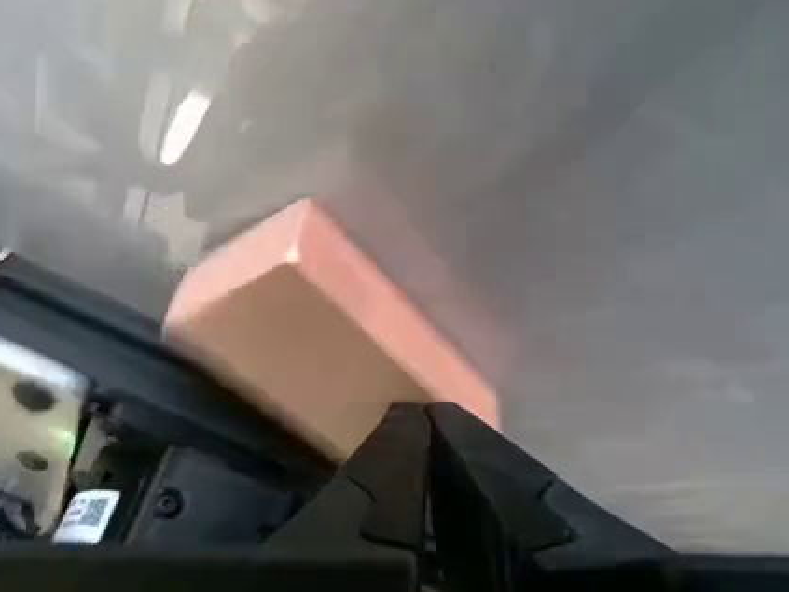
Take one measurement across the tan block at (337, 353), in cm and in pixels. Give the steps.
Physical size ≈ 3.3 cm
Endpoints: (276, 413), (401, 293)
Size in pixels = √((401 - 276)² + (413 - 293)²) = 173 px
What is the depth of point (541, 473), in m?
0.07
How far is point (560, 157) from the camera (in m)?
0.08
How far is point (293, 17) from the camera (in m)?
0.07
